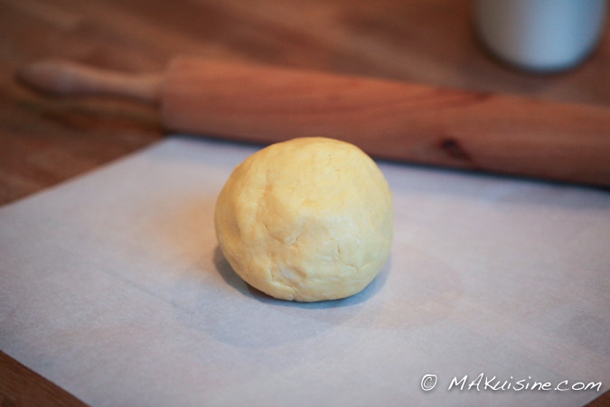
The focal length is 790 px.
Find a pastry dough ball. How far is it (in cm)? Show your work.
Pixel: (306, 219)
Opposite edges: (214, 222), (391, 217)
Apparent span = √((391 - 214)² + (222 - 217)²) = 177 px
Actual span ≈ 9.0 cm
Distance from the camera = focal length × actual span / apparent span = 790 × 9.0 / 177 = 40.2 cm
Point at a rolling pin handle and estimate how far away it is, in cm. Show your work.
Pixel: (89, 81)
Opposite edges: (17, 72), (160, 87)
Apparent span = √((160 - 17)² + (87 - 72)²) = 144 px
Actual span ≈ 10.2 cm
Distance from the camera = focal length × actual span / apparent span = 790 × 10.2 / 144 = 56.0 cm
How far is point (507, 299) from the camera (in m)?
0.424
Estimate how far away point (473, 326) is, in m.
0.408
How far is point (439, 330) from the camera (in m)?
0.405
